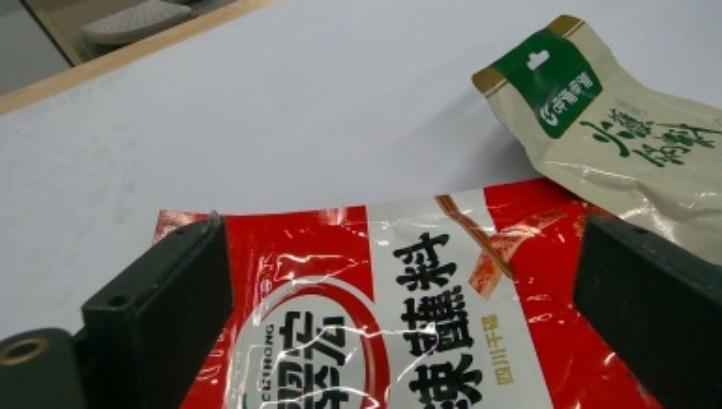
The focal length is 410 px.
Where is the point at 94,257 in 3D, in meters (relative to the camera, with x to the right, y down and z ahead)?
(-0.145, 0.029, 0.217)

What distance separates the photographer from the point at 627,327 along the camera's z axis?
3.16 inches

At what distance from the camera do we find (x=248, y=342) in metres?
0.17

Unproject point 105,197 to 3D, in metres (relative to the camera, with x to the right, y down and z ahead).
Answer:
(-0.157, -0.004, 0.247)

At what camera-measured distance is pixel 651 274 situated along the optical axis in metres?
0.07

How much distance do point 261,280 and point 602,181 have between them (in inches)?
6.23

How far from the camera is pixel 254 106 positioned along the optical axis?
29.0 centimetres

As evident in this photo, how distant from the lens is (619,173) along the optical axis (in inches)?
7.06

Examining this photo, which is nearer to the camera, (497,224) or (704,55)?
(497,224)

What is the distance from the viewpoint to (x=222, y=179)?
24.5cm

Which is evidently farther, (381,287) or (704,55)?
(704,55)

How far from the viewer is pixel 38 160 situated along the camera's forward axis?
0.28m

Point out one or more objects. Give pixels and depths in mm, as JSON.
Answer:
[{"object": "red snack packet", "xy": [411, 333], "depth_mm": 164}, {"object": "green header", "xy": [550, 85], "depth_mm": 216}]

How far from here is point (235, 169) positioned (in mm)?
248

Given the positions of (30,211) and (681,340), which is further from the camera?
(30,211)

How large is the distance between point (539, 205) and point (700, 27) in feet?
0.73

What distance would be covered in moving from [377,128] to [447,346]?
0.14m

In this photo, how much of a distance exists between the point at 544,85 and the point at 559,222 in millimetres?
83
